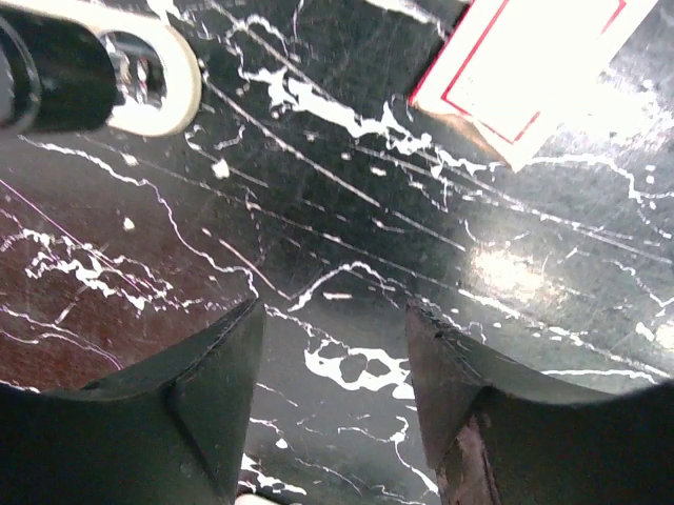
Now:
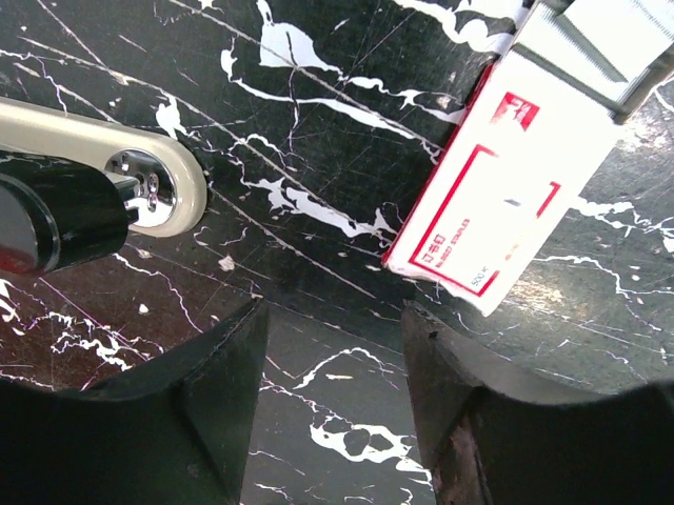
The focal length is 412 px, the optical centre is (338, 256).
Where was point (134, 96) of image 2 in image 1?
out of view
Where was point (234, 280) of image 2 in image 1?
[228, 188]
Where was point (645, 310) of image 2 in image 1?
[656, 216]
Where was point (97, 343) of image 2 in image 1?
[77, 265]
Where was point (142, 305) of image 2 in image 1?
[128, 220]
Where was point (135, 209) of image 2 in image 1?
[122, 94]
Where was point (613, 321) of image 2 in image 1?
[623, 228]
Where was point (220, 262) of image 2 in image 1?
[214, 168]
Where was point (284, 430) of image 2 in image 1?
[278, 358]
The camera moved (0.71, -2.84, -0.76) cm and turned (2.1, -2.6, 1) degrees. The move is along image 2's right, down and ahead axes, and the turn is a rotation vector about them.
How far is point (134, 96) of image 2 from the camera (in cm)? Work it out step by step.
In image 1: out of view, so can't triangulate
Depth ≈ 14.2 cm
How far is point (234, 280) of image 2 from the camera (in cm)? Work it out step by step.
In image 1: (228, 188)
Lens distortion: small
Without the rotation = (228, 188) rotated by (-2.1, 2.6, -1) degrees = (247, 206)
Parallax in y = 206 − 280 = -74 px
Pixels from centre = 206 − 256 = -50 px
Depth = (focal length × move down − pixels from centre × move ahead) ÷ parallax = (412 × (-2.84) − (-50) × (-0.76)) ÷ (-74) = (-1170.08 − 38) ÷ (-74) = -1208.08 ÷ (-74) = 16.3 cm
